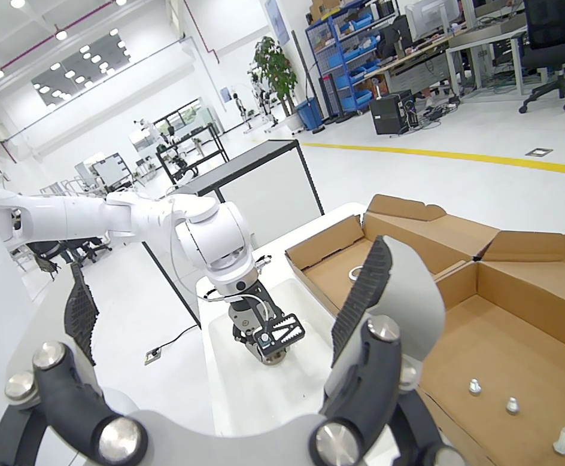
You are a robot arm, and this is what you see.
1. Along the viewing direction, how far away is the spot at pixel 525,120, in meters?
Around 2.72 m.
2. Along the viewing direction, how far away is the spot at pixel 412,32, in meters?
Around 3.85 m.
3. Along the viewing direction, how far away is the spot at pixel 125,69, in meters?
Around 5.67 m.
